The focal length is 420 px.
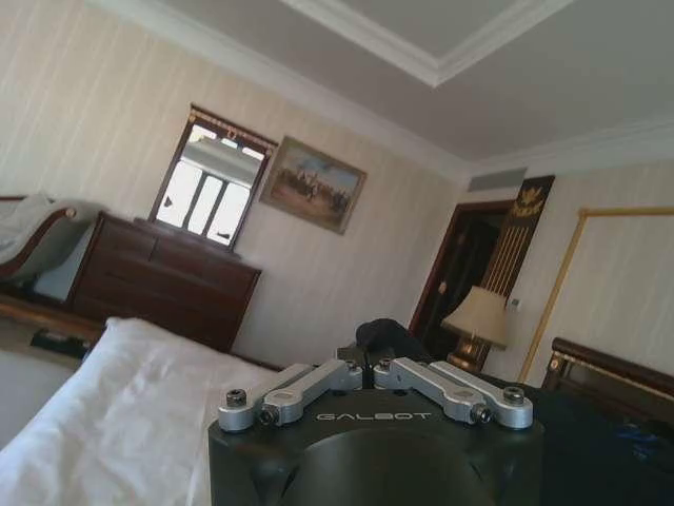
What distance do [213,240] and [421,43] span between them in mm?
2111

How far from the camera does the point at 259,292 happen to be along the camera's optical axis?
3.552 m

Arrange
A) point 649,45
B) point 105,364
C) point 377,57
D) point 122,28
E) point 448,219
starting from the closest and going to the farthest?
point 105,364, point 649,45, point 377,57, point 122,28, point 448,219

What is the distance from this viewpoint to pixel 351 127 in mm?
3651

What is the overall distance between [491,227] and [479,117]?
0.988m

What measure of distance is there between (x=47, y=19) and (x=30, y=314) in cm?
266.1

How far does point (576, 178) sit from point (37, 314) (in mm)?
2976

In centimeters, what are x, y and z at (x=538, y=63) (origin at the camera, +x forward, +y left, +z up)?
(218.8, -106.4, 103.1)

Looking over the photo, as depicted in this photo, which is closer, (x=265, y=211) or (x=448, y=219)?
(x=265, y=211)

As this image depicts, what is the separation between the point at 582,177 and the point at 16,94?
12.946 ft

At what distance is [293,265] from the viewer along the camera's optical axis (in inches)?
142.34

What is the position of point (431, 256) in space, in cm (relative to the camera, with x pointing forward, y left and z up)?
(396.6, -88.5, 1.2)

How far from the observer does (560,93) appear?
2.361 metres

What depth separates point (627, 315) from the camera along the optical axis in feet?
6.680

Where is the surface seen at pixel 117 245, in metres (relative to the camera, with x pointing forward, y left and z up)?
(2.794, 1.495, 0.087)

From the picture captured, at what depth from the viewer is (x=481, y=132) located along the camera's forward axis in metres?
3.222

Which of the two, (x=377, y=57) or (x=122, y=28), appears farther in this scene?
(x=122, y=28)

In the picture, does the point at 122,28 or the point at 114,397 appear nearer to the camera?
the point at 114,397

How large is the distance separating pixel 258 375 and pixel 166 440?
25.60 inches

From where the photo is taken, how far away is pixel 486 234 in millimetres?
3631

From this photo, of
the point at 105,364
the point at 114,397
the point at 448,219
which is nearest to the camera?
the point at 114,397

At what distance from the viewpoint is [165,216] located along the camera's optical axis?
326.7cm

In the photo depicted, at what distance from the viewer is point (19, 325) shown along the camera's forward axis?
2670mm
